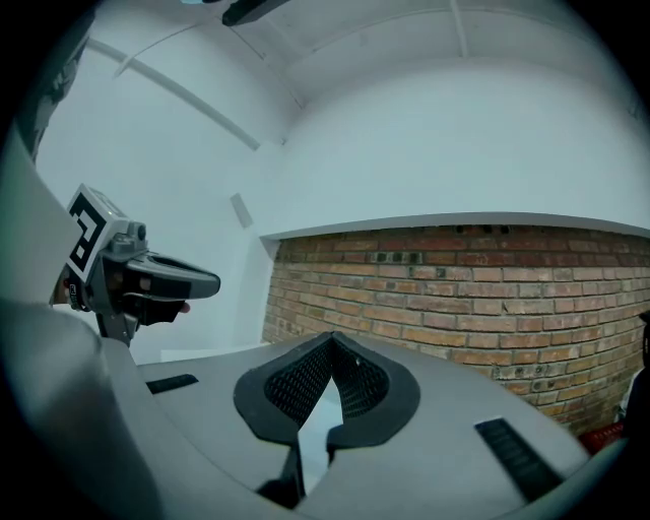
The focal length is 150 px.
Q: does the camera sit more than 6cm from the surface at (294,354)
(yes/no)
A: Yes
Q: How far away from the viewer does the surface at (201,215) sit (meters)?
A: 0.73m
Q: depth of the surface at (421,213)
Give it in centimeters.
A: 45cm
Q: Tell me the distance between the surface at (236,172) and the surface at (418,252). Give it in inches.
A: 47in
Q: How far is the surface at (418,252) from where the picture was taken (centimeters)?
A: 56cm
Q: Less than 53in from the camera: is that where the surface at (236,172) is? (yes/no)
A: Yes
